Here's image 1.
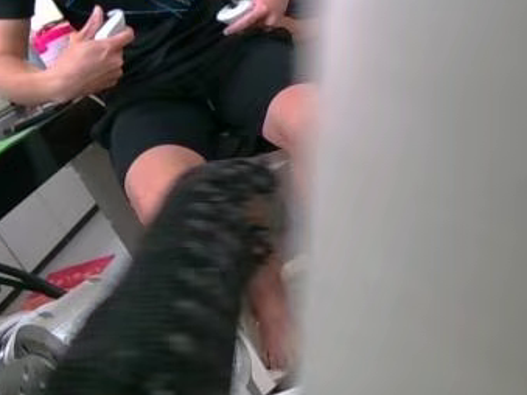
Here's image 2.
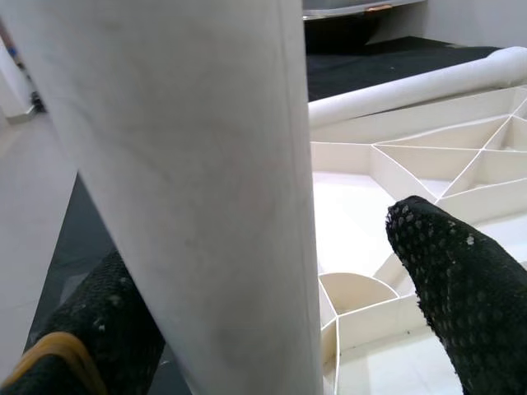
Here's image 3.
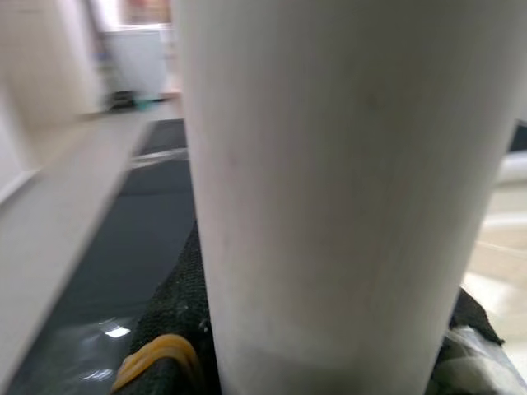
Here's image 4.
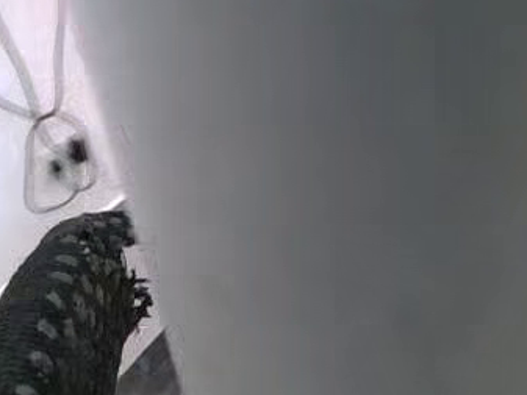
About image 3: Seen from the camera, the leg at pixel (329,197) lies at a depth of 5 cm.
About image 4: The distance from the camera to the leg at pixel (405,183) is 4 cm.
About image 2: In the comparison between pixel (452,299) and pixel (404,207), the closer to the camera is pixel (452,299).
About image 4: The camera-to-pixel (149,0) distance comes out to 4 cm.
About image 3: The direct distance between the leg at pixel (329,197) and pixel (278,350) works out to 3 cm.
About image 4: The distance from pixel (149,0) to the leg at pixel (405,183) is 2 cm.
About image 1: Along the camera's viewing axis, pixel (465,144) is 6 cm out.
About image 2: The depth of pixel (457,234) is 8 cm.
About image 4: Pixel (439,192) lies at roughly 4 cm from the camera.
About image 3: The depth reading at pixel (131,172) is 49 cm.
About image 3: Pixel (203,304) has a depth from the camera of 6 cm.
